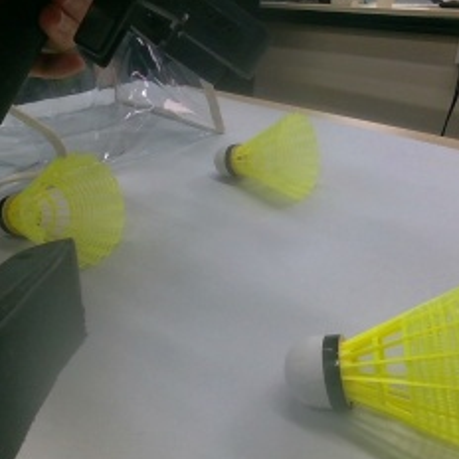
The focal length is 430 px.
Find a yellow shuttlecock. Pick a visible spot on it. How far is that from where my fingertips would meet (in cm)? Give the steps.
Where the fingertips would meet: pixel (278, 250), depth ≈ 11.2 cm
Yellow shuttlecock: pixel (275, 159), depth ≈ 32.8 cm
Ahead = object depth − fingertip depth = 32.8 − 11.2 = 21.6 cm
Right of the fingertips ≈ 1.5 cm
Down from the fingertips ≈ -5.7 cm
Straight-line distance = √(ahead² + right² + down²) = √(21.6² + 1.5² + (-5.7)²) = 22.4 cm
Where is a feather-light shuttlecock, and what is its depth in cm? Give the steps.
Position in the image: (66, 206)
Opposite edges: (27, 185), (121, 227)
Span in the image = √((121 − 27)² + (227 − 185)²) = 103 px
Real span ≈ 6.2 cm
Distance from the camera = focal length × real span ÷ span in the image = 430 × 6.2 ÷ 103 = 25.9 cm
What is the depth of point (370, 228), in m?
0.29
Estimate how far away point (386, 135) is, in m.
0.46
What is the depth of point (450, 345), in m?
0.13
